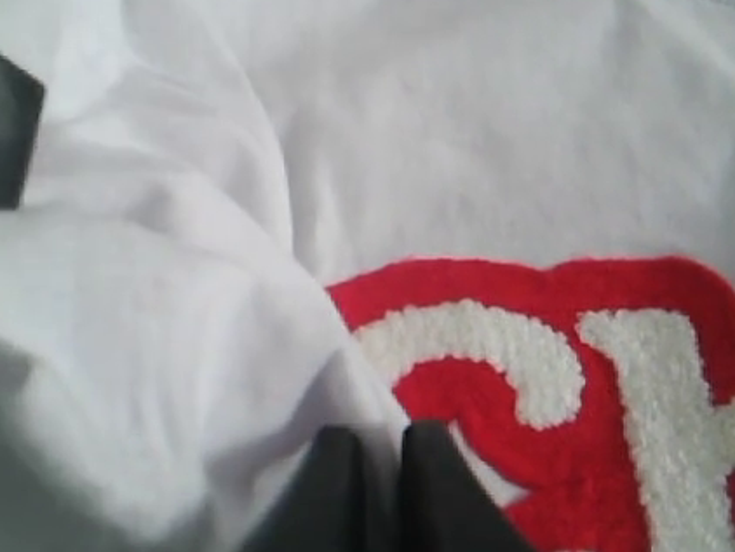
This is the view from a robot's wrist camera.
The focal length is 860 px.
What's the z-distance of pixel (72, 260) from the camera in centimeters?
Approx. 13.5 cm
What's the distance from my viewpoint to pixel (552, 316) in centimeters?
Approx. 16.1 cm
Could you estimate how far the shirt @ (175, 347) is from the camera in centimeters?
Approx. 13.4 cm
